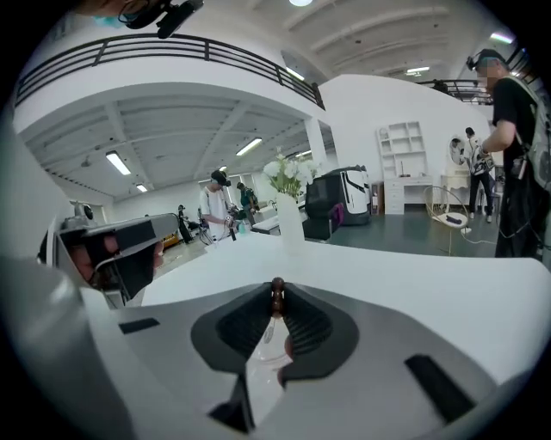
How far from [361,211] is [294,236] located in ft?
7.79

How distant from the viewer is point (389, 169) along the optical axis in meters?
2.42

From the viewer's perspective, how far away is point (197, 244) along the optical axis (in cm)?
446.8

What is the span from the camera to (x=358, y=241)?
183.4cm

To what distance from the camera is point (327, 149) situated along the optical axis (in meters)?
5.86

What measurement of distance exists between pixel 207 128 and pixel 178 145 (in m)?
0.99

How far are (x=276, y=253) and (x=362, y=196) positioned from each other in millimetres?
2390

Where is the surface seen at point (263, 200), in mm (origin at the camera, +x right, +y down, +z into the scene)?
(-882, -1110, 7601)

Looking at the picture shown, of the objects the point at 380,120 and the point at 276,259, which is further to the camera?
the point at 380,120

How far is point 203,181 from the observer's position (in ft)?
20.43

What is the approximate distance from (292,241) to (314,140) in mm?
3063

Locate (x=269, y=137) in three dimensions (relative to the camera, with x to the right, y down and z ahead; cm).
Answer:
(-26.3, -269.2, 383.0)

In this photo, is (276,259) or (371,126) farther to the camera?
(371,126)

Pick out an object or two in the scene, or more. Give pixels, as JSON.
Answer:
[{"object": "spoon", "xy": [277, 295]}]

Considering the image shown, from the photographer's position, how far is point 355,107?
2.42 meters

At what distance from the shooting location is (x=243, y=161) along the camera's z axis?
5.80 metres

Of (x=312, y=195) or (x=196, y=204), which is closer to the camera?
(x=312, y=195)

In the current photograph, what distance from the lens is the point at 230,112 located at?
2.05 metres
